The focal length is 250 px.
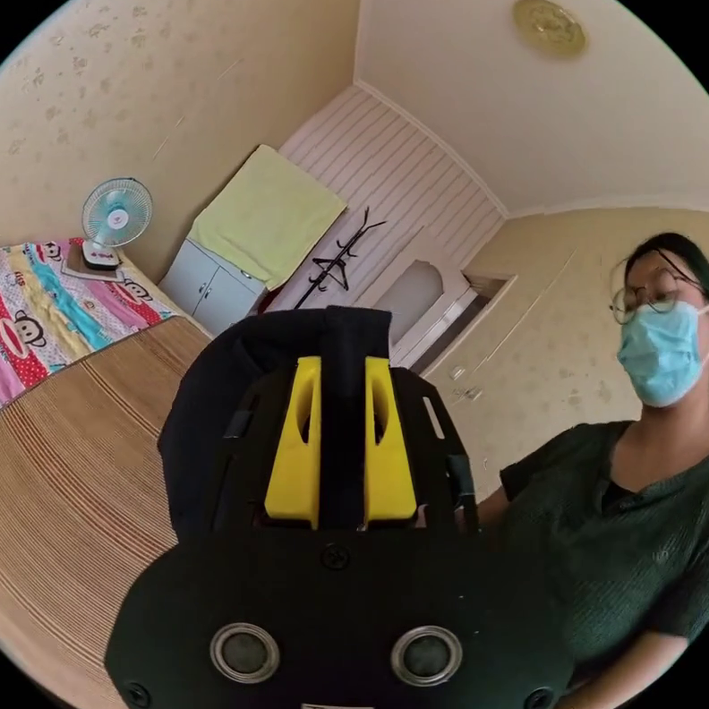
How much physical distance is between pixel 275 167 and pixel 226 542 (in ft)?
7.450

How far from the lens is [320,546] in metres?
0.047

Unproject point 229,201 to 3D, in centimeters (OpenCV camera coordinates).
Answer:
(-95.3, -118.8, 161.2)

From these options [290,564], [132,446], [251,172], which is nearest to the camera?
[290,564]

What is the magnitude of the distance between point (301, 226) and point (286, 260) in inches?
11.50

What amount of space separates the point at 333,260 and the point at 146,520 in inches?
79.66

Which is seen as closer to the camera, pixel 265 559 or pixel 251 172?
pixel 265 559

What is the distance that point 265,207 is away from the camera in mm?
1690

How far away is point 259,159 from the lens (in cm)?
158.0

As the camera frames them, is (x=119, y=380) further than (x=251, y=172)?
No

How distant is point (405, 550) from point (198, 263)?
7.188 ft

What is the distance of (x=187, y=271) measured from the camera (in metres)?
1.689

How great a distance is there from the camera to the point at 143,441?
49.3 centimetres

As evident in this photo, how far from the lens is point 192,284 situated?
5.651ft

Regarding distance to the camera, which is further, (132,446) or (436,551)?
(132,446)

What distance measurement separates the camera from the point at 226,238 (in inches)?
66.24

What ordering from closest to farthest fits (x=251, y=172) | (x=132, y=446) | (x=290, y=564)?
(x=290, y=564), (x=132, y=446), (x=251, y=172)

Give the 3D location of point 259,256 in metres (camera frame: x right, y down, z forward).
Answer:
(-0.720, -0.749, 1.770)

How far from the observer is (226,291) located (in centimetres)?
177.5

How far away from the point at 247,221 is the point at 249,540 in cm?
210.7

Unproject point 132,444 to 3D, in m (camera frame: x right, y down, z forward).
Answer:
(-0.558, 0.223, 0.460)

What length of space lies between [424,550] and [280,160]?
2.315 m

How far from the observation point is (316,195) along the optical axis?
1.747m
